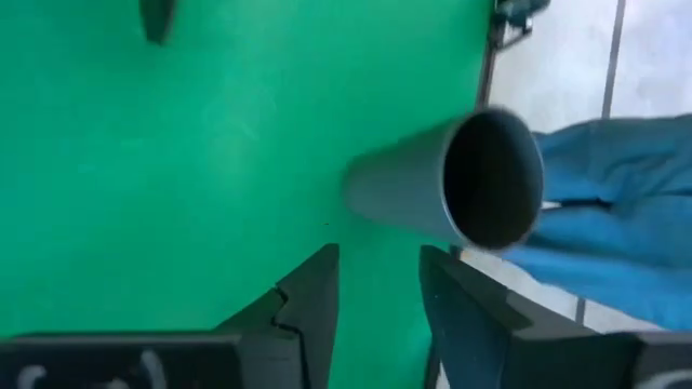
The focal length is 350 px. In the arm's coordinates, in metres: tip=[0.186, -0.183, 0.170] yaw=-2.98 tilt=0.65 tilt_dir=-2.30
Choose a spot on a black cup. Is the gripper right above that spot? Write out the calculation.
Black cup: at (452, 182)
Spot straight below the gripper: (242, 231)
Offset right in the picture: about 0.132 m
Offset up in the picture: about 0.036 m
Picture right, in the arm's axes = (cos(yaw), sin(yaw)) = (cos(-2.98), sin(-2.98)) = (-0.987, -0.161)
Picture up, in the arm's axes = (-sin(yaw), cos(yaw)) = (0.161, -0.987)
Move = offset right * picture right + offset up * picture up = 0.132 * (-0.987, -0.161) + 0.036 * (0.161, -0.987) = (-0.124, -0.057) m
New position = tip + move = (0.186, -0.183) + (-0.124, -0.057) = (0.062, -0.240) m
Distance to move = sqrt((-0.124)^2 + (-0.057)^2) = 0.136 m
Lined up (within 0.02 m)? 0.136 >= 0.02, so no
